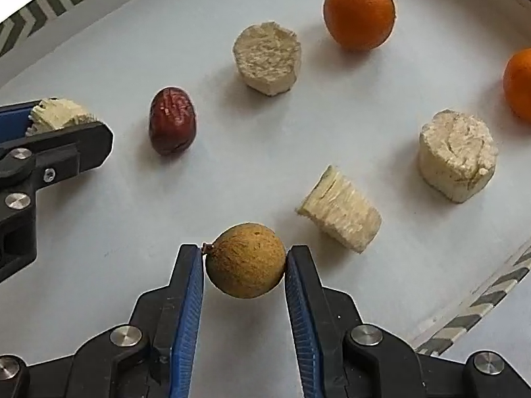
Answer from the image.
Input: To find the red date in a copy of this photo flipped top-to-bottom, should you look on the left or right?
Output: left
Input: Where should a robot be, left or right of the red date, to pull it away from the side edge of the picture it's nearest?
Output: right
